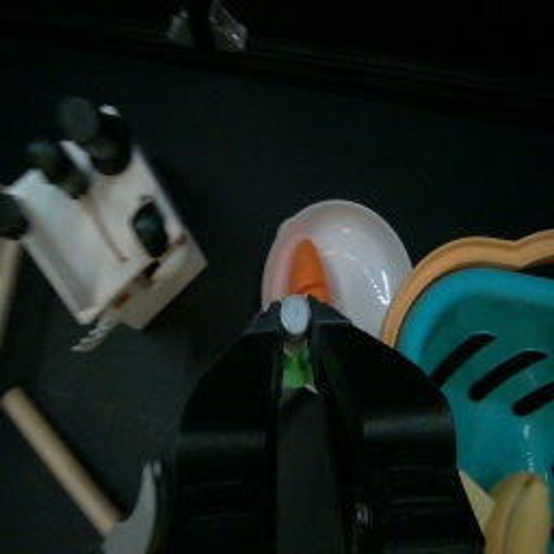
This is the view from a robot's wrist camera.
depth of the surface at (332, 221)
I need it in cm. 35.1
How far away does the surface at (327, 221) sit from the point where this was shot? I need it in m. 0.351
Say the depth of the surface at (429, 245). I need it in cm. 35.2
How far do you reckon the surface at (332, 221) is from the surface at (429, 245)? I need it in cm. 10.3
